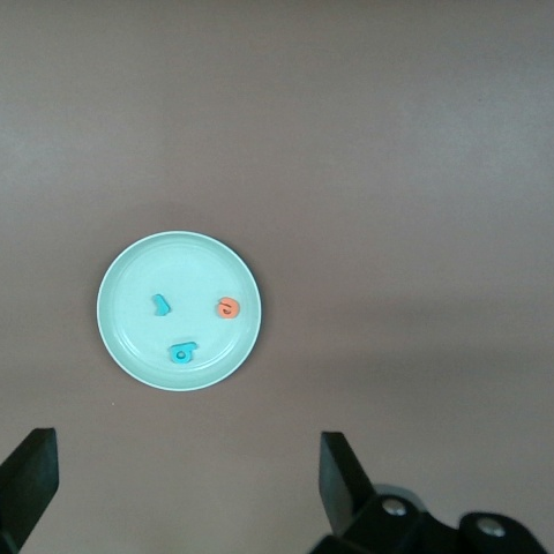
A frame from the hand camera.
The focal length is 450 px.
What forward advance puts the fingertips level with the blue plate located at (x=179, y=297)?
39.6 centimetres more.
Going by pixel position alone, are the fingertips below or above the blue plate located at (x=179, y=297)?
In the 2D image, the fingertips are below the blue plate located at (x=179, y=297).
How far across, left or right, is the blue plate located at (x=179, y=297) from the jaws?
Roughly 3.9 centimetres to the left.
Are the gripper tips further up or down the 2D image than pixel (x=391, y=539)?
In the 2D image, the gripper tips appear further up.
